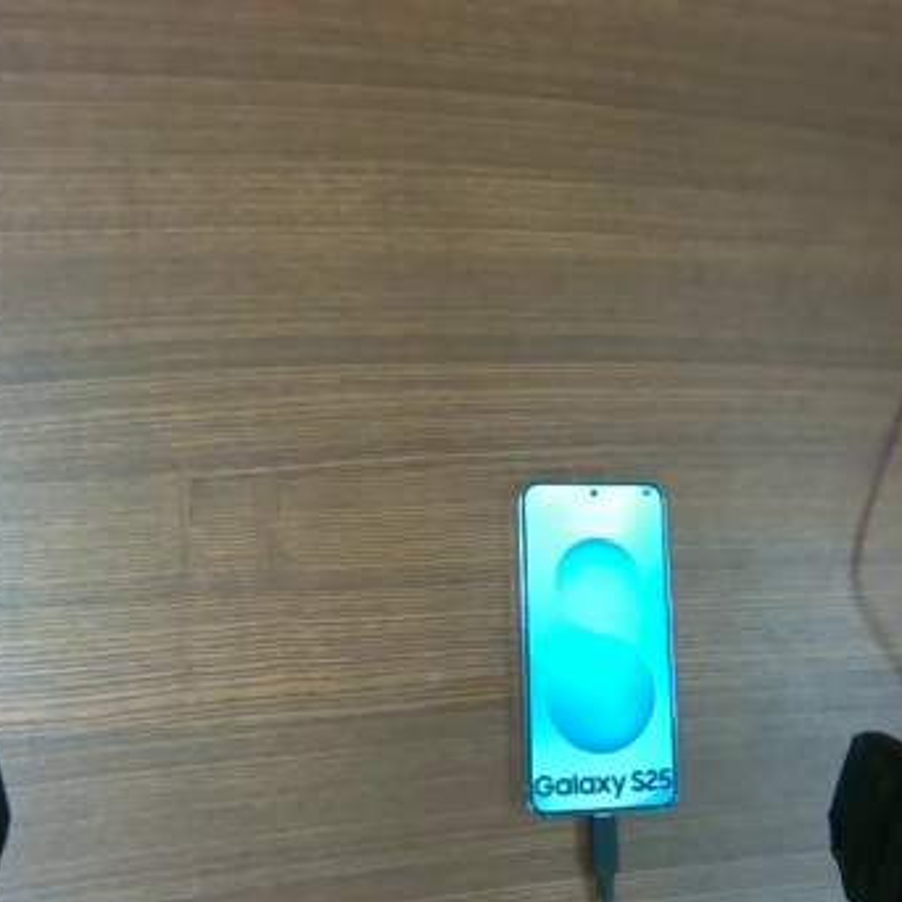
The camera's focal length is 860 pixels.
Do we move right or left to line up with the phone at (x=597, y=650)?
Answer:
Right.
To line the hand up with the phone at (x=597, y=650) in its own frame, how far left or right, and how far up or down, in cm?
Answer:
Right: 7.7 cm; down: 16.6 cm.
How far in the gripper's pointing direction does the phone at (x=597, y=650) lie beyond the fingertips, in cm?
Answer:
24.0 cm.
